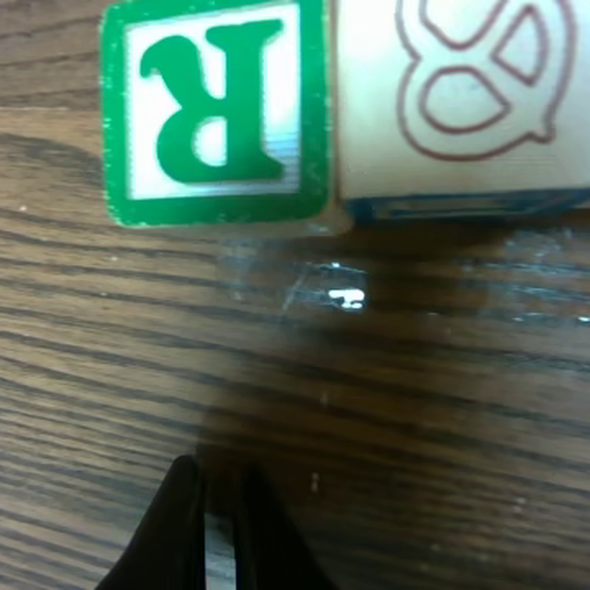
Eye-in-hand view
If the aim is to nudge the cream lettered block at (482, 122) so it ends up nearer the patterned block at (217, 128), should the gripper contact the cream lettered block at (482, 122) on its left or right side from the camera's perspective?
right

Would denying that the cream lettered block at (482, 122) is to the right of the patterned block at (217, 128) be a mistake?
yes

